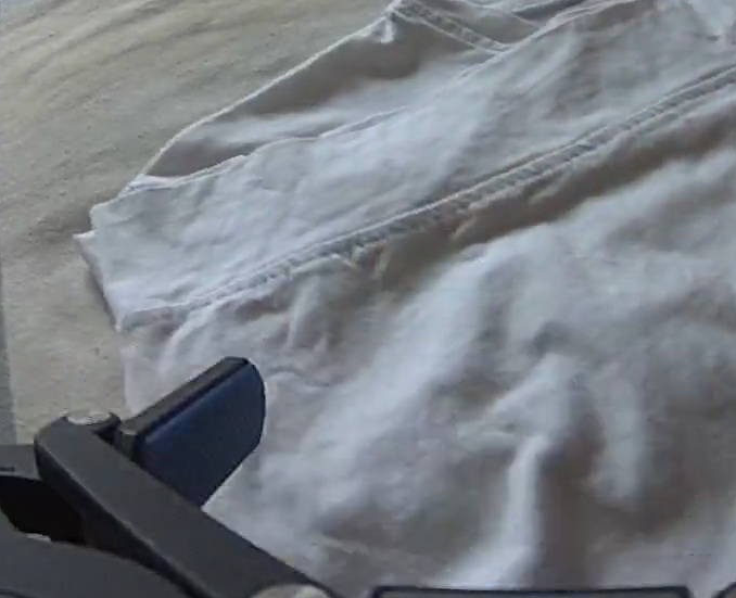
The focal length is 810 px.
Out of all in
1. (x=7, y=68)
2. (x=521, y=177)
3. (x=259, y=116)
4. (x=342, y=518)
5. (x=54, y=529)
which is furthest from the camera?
(x=7, y=68)

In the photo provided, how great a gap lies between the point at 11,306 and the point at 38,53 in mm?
170

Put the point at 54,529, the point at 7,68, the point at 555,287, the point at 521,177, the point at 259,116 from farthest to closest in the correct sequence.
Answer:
the point at 7,68 → the point at 259,116 → the point at 521,177 → the point at 555,287 → the point at 54,529

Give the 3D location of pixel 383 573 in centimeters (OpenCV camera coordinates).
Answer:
(0.2, 6.9, 19.5)

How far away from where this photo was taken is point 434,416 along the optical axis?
213 millimetres

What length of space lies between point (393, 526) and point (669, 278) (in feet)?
0.351

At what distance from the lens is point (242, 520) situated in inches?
8.39

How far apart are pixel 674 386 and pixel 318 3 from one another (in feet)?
0.800

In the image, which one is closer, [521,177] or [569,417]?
[569,417]

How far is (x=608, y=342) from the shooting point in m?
0.217

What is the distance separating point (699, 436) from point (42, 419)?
19.9 centimetres

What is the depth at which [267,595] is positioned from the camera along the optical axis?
71mm

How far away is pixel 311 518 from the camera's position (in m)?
0.208

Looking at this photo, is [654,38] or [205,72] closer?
[654,38]

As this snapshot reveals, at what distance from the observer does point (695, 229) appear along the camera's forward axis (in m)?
0.235

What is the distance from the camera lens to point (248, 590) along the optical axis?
7.1 cm

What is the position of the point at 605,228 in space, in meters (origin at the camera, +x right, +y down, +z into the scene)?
(0.074, -0.021, 0.244)

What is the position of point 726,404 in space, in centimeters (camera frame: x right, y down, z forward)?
(9.4, 3.1, 20.1)

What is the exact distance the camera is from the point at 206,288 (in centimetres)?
26.0

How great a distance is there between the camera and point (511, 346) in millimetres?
224

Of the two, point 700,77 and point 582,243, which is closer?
point 582,243

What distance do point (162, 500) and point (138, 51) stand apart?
32.2 centimetres
